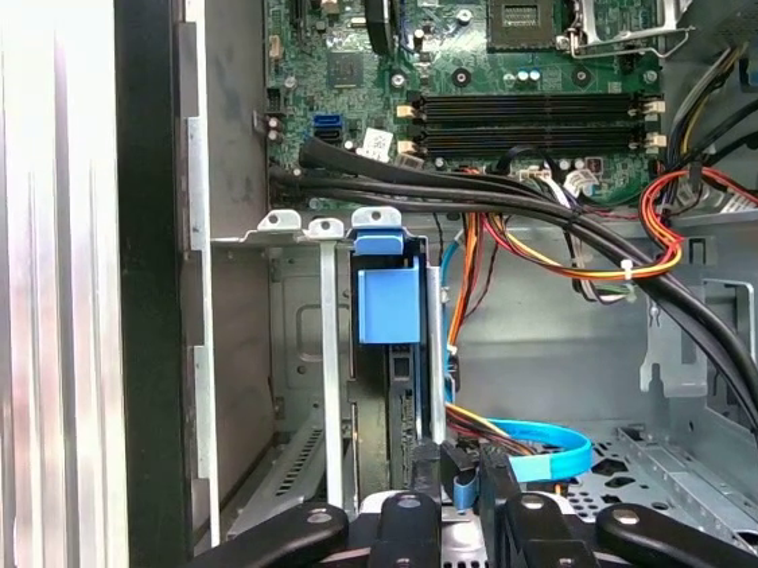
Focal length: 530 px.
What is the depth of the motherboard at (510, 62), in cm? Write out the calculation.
Actual span ≈ 24.4 cm
Endpoints: (267, 62), (659, 62)
Span in pixels = 659 − 267 = 392 px
Distance = focal length × actual span / span in pixels = 530 × 24.4 / 392 = 33.0 cm
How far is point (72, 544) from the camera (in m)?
0.342
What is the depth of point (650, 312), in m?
0.289
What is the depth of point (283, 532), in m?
0.099
